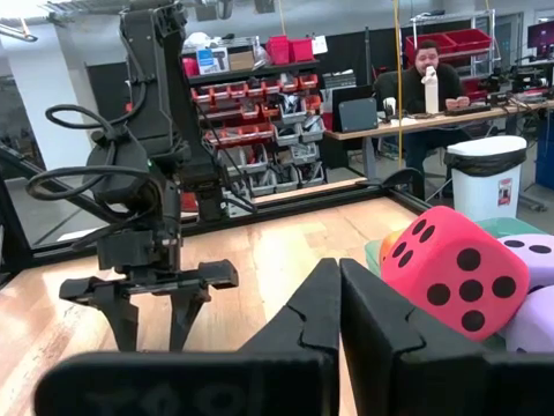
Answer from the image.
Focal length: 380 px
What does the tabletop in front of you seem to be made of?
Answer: Light-coloured wood
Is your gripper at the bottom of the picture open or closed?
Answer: It is closed, with its fingertips together.
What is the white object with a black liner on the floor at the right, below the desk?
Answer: A trash bin
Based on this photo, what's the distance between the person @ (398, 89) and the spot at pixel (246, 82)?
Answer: 107.1cm
